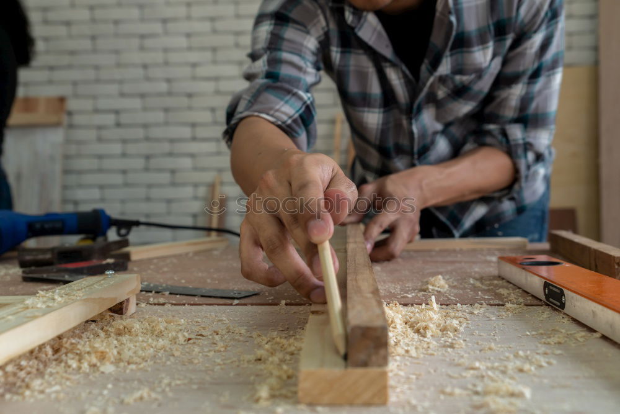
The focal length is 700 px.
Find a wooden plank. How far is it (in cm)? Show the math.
Pixel: (363, 306)
Opposite edges: (354, 224), (370, 365)
Span in the image = sqrt((370 - 354)**2 + (365 - 224)**2) = 142 px
True span ~ 9.6 cm
Distance = focal length * true span / span in the image = 700 * 9.6 / 142 = 47.3 cm
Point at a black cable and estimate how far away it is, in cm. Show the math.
Pixel: (131, 223)
Opposite edges: (110, 222), (240, 234)
Span in the image = sqrt((240 - 110)**2 + (234 - 222)**2) = 131 px
True span ~ 21.2 cm
Distance = focal length * true span / span in the image = 700 * 21.2 / 131 = 113.3 cm
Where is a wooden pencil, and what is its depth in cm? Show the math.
Pixel: (333, 298)
Opposite edges: (323, 242), (343, 355)
Span in the image = sqrt((343 - 323)**2 + (355 - 242)**2) = 115 px
True span ~ 8.3 cm
Distance = focal length * true span / span in the image = 700 * 8.3 / 115 = 50.5 cm
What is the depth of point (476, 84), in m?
1.001
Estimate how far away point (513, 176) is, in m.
1.055
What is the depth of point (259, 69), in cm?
94.4
